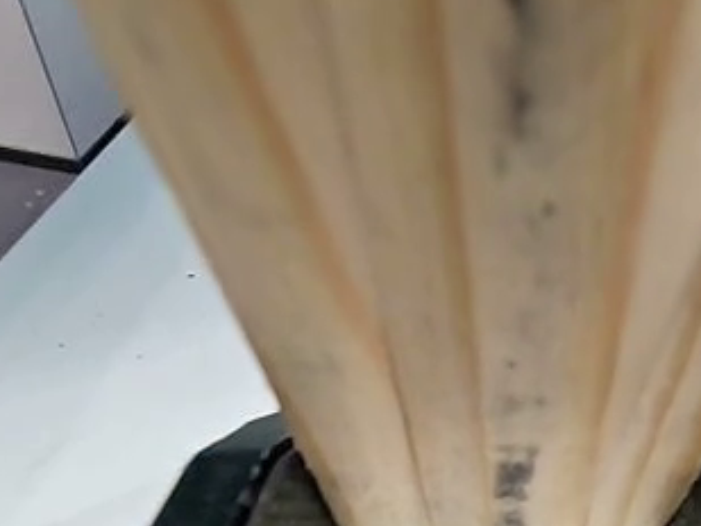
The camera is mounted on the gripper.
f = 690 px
**Question:** How far away does the point at 30,243 sit from the point where this was shot, in cm?
**Answer:** 37.9 cm.

**Question:** What's the depth of the point at 663,345 in this frame, in cm?
**Answer:** 5.2 cm.

**Question:** Tell me the distance from the camera to the point at 663,461. Report lengths in cm.
**Answer:** 6.3 cm.

